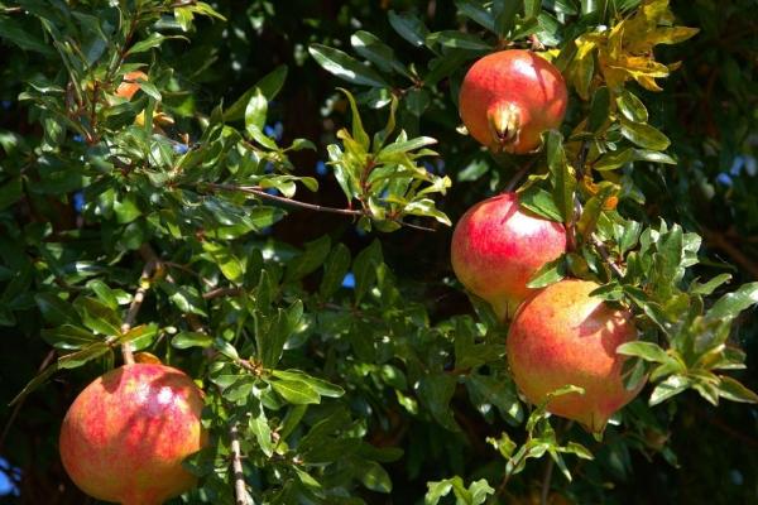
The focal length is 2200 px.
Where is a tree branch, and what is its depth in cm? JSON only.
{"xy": [302, 203], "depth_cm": 155.1}
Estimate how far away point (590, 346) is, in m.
1.373
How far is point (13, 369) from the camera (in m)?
1.943
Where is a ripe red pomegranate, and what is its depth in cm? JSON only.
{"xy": [571, 351], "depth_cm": 137.2}
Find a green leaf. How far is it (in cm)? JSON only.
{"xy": [560, 176], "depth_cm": 145.2}
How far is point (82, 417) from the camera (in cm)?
147.7
